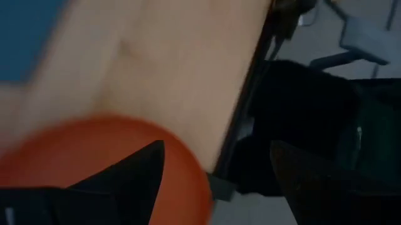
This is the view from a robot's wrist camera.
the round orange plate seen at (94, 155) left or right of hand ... left
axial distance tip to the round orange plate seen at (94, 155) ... 7.6 cm
